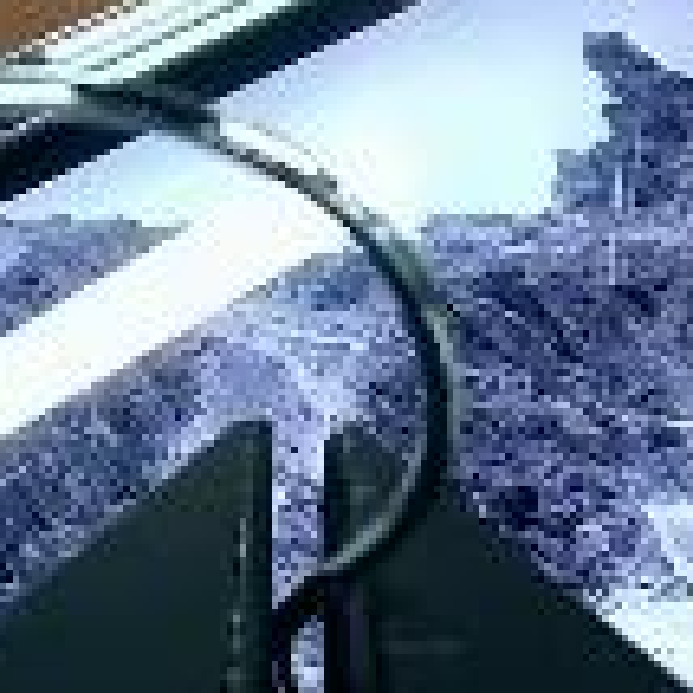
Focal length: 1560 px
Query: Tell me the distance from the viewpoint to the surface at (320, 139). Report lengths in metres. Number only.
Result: 0.864
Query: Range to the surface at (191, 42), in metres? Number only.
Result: 0.936
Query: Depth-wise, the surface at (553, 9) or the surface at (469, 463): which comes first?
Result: surface at (469, 463)
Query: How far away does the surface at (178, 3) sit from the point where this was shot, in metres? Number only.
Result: 0.964
